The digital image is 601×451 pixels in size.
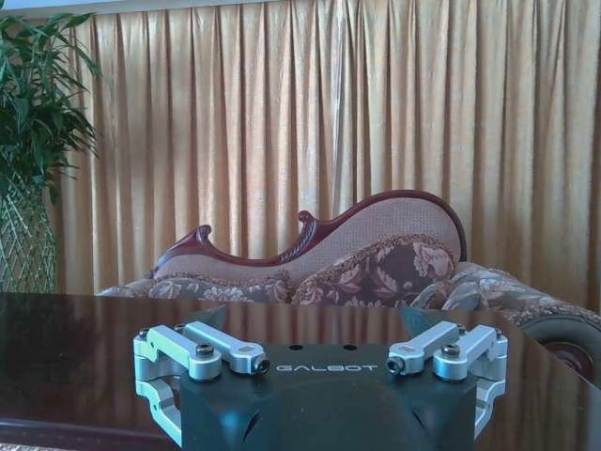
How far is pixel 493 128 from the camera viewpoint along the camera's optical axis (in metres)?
2.30

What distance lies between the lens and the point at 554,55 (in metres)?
2.23

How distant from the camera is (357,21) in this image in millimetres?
2369

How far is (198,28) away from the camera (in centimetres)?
250.0

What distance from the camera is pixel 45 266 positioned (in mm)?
2059

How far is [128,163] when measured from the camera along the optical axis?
2.63m

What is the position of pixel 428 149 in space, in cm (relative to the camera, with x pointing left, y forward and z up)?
(-85.8, 237.4, 50.8)

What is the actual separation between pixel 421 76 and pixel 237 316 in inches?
87.22

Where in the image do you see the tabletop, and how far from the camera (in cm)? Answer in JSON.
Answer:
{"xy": [84, 330], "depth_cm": 62.5}

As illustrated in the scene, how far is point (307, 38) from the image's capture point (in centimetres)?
239.5

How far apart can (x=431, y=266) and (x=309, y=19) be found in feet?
5.91

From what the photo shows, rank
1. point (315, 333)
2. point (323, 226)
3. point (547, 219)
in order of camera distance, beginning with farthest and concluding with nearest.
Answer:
1. point (547, 219)
2. point (323, 226)
3. point (315, 333)

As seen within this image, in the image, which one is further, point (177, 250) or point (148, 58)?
point (148, 58)

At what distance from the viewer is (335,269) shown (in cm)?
169.0

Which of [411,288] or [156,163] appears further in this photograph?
[156,163]

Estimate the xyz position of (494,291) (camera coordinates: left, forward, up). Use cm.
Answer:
(-67.4, 124.3, -21.6)

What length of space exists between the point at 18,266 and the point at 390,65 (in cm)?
249.8

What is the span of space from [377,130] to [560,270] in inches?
56.95
